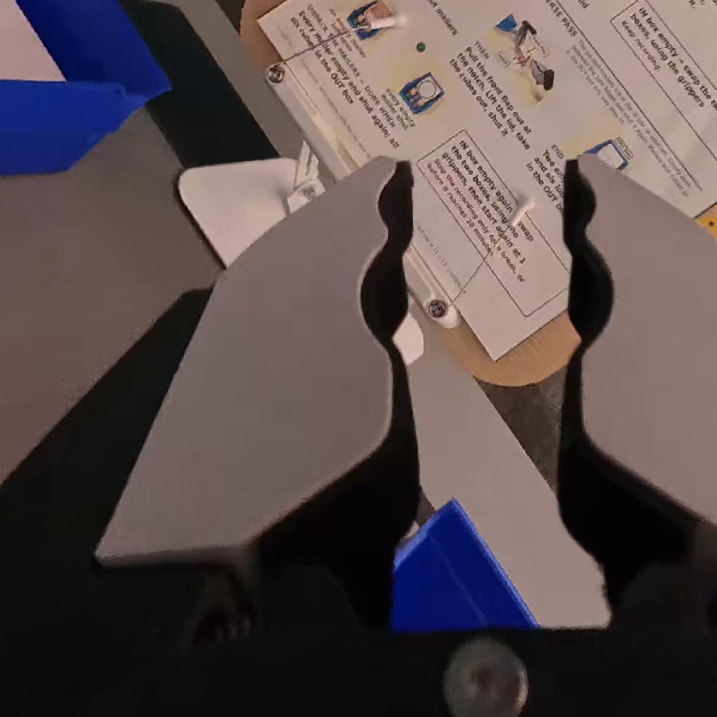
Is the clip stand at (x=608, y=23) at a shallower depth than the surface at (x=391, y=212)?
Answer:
No.
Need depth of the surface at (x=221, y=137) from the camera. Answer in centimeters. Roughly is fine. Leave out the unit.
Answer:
61
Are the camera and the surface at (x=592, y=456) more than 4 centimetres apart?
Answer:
Yes.
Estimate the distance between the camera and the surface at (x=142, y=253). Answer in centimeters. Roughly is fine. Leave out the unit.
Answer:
50
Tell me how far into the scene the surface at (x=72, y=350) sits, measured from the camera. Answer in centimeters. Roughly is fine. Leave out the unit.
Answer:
44
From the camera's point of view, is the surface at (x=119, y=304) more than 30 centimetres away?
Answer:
Yes.
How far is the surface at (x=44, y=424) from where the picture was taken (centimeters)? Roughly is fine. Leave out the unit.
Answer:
41
